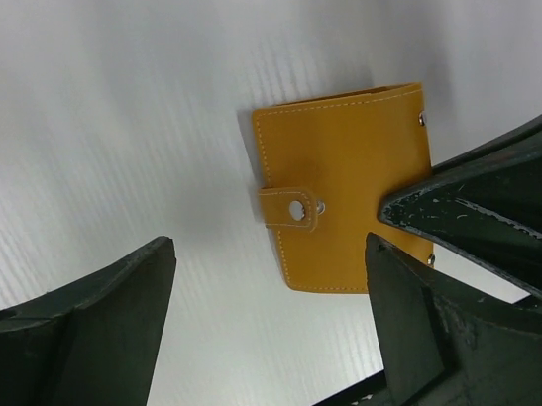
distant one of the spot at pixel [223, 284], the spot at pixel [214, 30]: spot at pixel [223, 284]
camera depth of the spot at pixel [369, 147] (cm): 18
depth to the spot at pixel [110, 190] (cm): 19
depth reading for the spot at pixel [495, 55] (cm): 23
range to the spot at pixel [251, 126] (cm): 20
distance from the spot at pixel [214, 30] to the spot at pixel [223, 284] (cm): 13
